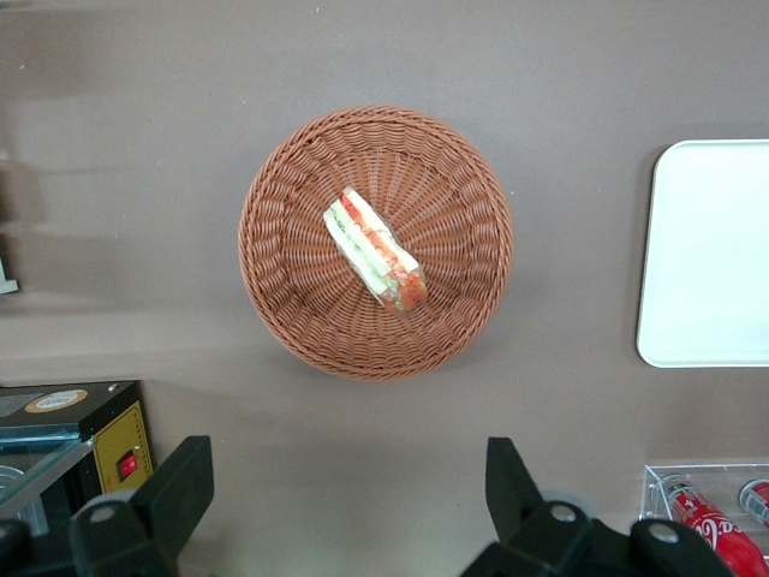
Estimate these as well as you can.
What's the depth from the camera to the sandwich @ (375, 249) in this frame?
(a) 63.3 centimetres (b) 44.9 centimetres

b

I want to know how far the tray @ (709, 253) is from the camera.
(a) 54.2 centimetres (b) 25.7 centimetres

a

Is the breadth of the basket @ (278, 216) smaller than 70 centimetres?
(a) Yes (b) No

a

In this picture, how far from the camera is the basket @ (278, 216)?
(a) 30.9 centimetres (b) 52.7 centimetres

b

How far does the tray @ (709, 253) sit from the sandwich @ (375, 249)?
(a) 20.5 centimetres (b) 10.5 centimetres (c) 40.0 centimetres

c

